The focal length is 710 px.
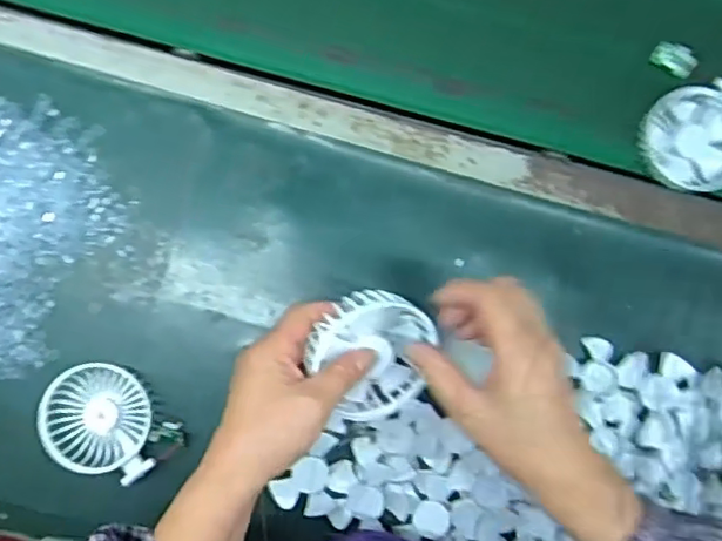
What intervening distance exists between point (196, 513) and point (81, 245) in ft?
0.993

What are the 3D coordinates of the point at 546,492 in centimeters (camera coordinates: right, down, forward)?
(10.4, 12.5, 40.7)

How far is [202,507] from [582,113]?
20.98 inches

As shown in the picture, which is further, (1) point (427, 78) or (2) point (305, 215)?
(1) point (427, 78)

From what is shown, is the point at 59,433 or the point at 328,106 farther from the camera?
the point at 328,106

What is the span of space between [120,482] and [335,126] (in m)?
0.365

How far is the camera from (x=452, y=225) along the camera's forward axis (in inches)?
25.52

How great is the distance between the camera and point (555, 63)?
751 mm

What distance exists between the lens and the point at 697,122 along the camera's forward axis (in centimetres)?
66.6

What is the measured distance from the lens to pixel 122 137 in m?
0.627

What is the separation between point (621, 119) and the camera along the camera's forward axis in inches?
27.68

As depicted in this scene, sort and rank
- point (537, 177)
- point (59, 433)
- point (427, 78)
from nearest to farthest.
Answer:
point (59, 433), point (537, 177), point (427, 78)

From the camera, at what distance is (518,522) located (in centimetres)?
64.5

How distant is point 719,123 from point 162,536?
1.915 feet

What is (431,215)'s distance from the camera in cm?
64.6

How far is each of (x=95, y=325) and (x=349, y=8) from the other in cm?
44.7

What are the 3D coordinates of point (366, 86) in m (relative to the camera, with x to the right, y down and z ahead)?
(0.006, -0.208, 0.802)

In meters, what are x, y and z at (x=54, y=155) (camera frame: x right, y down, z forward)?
(-0.272, -0.102, 0.618)

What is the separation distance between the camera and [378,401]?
19.39 inches

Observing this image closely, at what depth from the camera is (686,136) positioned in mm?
669

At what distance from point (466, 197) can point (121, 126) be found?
314mm

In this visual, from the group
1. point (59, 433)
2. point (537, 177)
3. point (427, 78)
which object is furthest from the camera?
point (427, 78)

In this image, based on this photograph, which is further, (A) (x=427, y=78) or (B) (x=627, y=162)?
(A) (x=427, y=78)
